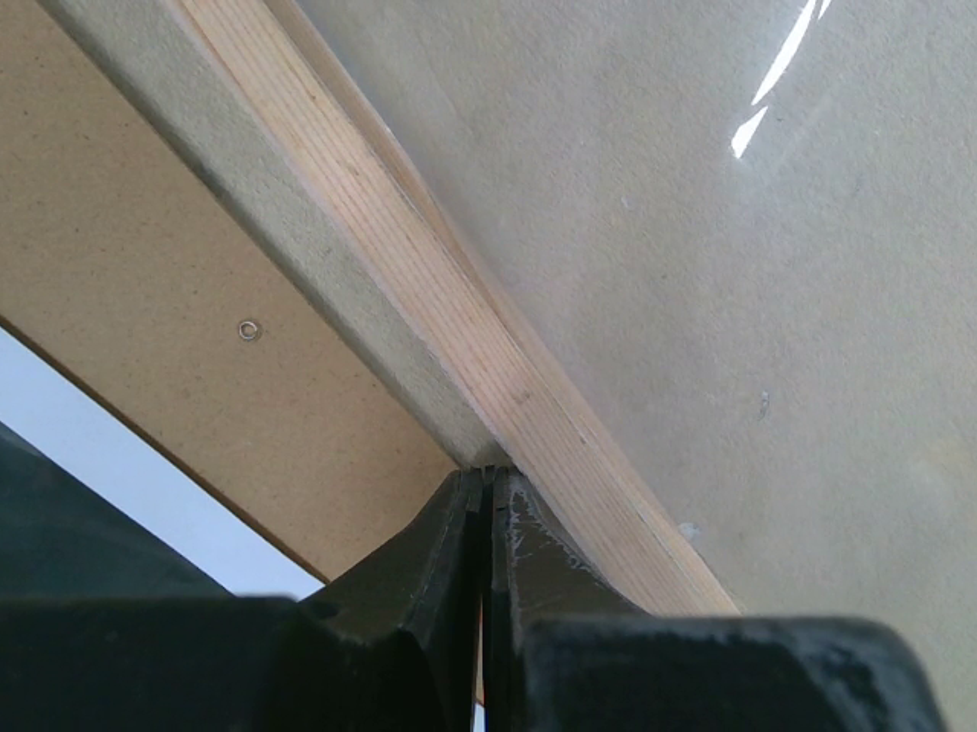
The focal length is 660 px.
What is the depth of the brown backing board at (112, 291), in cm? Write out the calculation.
Physical size ~ 4.9 cm
Edge pixels: (45, 355), (212, 198)
Apparent size = sqrt((212 - 45)**2 + (355 - 198)**2) = 229 px
Depth = focal length * physical size / apparent size = 660 * 4.9 / 229 = 14.1 cm
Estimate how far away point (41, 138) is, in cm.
13.0
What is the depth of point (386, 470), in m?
0.150
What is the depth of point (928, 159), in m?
0.151
